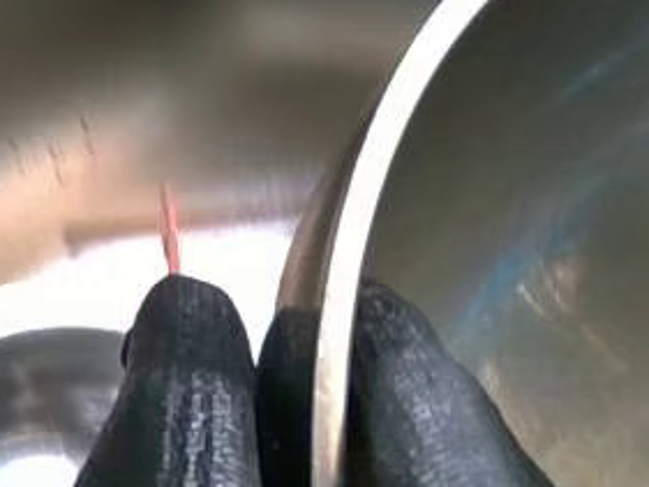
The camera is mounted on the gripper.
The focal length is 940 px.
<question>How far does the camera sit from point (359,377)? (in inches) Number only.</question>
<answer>3</answer>
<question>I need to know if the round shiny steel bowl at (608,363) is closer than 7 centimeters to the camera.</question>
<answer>no</answer>
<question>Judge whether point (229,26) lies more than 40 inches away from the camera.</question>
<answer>no</answer>
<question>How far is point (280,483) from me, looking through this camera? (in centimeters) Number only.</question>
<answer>8</answer>
